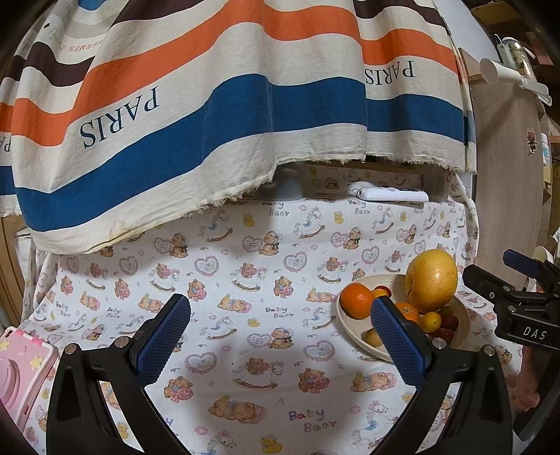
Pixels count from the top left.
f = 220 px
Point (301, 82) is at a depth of 0.226 m.
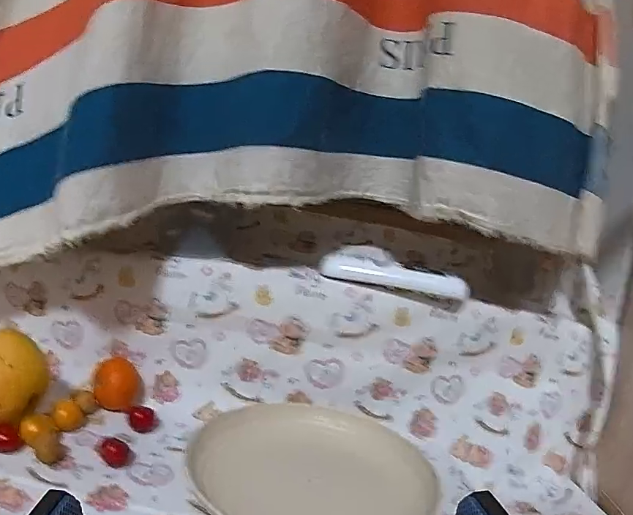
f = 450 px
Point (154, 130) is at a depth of 0.346 m.
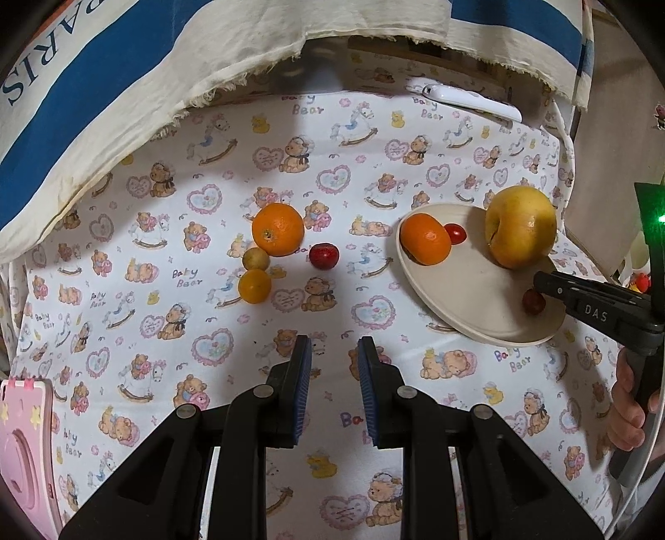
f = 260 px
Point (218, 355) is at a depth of 0.174 m.
